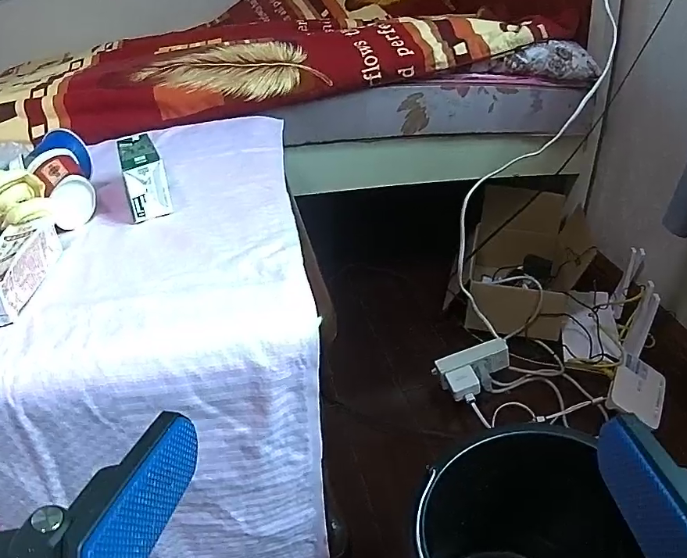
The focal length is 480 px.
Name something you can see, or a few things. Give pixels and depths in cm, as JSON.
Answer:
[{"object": "bed", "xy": [235, 75], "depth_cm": 72.3}, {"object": "black bucket", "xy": [535, 544], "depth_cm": 50.2}, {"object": "cup", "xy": [71, 202], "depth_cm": 41.4}]

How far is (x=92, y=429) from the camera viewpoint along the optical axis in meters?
0.28

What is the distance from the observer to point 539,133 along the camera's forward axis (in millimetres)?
913

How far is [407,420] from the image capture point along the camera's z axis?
2.500ft

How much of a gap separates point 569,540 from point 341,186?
0.70 m

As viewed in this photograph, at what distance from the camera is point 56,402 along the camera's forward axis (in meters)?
0.27

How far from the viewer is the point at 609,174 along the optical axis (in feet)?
3.16

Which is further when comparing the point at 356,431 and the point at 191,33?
the point at 191,33

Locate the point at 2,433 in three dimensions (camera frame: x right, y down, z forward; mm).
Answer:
(-247, 108, 266)

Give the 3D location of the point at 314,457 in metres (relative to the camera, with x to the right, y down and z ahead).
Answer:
(-0.024, 0.137, 0.352)

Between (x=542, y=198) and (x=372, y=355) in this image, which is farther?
(x=542, y=198)

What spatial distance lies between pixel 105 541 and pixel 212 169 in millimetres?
491

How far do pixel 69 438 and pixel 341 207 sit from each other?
3.825 ft

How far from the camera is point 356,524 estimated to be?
1.988ft

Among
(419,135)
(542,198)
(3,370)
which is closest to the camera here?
(3,370)

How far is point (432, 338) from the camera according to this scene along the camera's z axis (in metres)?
0.93

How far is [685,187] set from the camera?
0.58 meters

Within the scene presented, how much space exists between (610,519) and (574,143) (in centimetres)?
82.0
